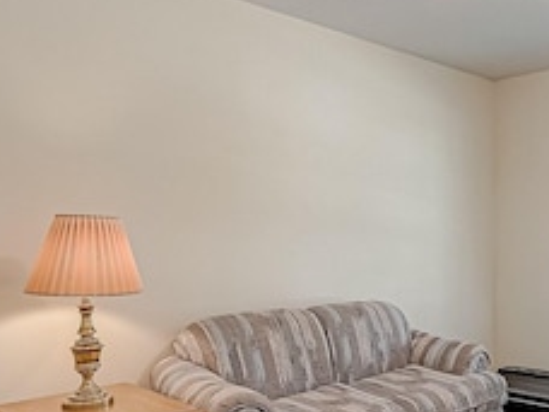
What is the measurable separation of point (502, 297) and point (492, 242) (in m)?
0.45

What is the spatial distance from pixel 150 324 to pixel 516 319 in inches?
109

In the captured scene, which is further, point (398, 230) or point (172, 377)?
point (398, 230)

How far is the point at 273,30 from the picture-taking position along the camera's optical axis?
3.60m

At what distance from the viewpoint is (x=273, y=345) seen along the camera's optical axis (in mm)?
3153

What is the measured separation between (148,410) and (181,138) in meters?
1.36

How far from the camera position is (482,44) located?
3.87m

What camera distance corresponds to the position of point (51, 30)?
3002 millimetres

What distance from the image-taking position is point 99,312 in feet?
9.90

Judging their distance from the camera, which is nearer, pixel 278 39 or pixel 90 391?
pixel 90 391

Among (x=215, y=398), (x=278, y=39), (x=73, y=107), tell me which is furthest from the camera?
(x=278, y=39)

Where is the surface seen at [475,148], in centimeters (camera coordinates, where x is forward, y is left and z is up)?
(457, -156, 44)

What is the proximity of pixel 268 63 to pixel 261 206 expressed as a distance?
782mm

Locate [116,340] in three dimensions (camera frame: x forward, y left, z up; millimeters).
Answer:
(3051, 663, -624)

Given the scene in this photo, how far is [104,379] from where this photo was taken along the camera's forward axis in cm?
302

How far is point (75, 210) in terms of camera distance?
2993 mm

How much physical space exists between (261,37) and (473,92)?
1.86 m

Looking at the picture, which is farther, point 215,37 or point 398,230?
point 398,230

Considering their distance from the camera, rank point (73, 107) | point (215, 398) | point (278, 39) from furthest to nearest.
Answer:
1. point (278, 39)
2. point (73, 107)
3. point (215, 398)

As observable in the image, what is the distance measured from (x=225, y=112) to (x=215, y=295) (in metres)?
0.95

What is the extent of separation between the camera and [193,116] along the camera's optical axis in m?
3.33

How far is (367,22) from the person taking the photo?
364cm

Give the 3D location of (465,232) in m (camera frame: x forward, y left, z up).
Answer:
(4.48, -1.46, -0.20)
